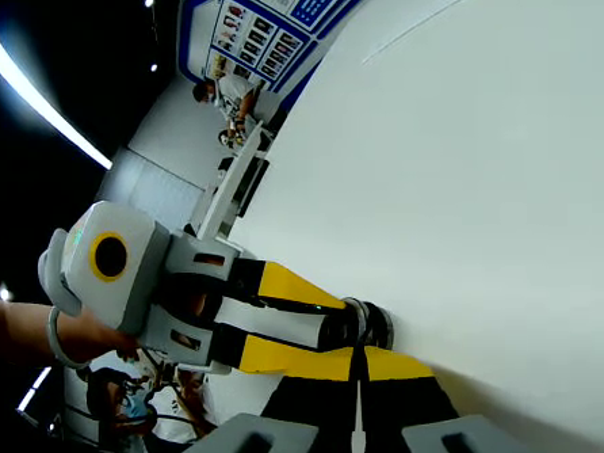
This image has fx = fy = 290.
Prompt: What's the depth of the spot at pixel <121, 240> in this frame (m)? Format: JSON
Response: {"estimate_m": 0.142}

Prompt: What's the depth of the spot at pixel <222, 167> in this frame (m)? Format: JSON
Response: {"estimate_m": 3.165}

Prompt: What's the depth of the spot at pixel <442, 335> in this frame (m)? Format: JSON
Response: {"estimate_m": 0.106}

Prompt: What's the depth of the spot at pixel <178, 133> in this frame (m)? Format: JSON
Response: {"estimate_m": 3.954}

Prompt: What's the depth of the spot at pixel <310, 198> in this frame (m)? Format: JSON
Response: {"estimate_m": 0.322}

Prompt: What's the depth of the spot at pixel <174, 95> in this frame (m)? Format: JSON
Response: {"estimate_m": 3.910}

